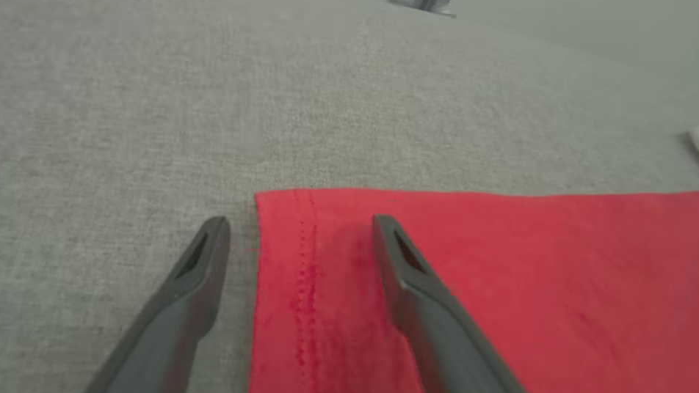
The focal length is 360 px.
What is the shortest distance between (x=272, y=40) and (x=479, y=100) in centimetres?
11.4

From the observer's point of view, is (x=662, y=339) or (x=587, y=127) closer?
(x=662, y=339)

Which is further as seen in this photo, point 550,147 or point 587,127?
point 587,127

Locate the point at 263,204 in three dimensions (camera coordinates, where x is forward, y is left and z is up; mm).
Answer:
(115, 28, -2)

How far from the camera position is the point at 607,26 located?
0.631 metres

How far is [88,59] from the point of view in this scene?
134mm

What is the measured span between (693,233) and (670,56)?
2.396ft

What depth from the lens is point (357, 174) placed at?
0.141 m

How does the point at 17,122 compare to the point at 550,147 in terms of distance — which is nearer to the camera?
the point at 17,122

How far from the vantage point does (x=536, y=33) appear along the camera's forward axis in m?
0.630

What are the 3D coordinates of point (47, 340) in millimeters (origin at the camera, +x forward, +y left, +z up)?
(79, 74, -36)

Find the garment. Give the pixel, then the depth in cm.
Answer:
(537, 287), 12.9 cm

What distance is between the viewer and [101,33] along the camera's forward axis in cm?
14.5

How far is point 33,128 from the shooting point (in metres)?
0.108

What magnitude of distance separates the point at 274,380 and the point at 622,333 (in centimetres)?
11.8

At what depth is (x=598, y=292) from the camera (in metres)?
0.136

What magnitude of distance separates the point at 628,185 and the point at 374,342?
0.170 meters

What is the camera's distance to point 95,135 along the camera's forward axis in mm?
114
